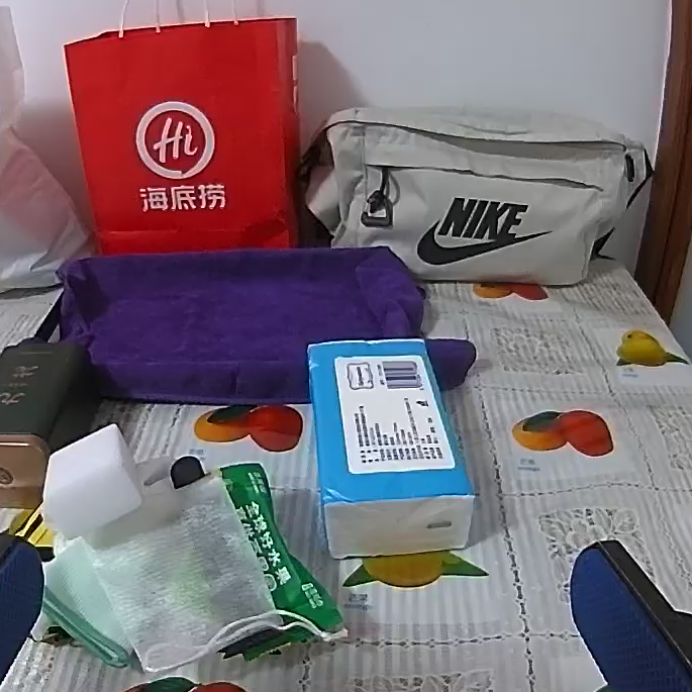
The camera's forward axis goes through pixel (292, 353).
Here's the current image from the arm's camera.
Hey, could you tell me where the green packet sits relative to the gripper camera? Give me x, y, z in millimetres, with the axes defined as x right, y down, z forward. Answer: (-8, 119, 319)
